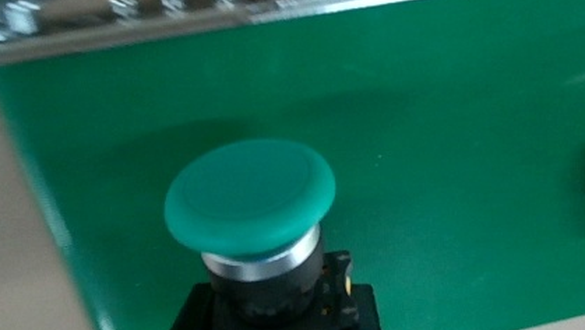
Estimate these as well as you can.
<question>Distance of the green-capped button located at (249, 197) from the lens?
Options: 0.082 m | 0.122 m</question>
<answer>0.122 m</answer>
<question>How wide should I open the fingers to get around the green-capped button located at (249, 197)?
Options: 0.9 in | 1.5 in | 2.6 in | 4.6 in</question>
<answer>1.5 in</answer>
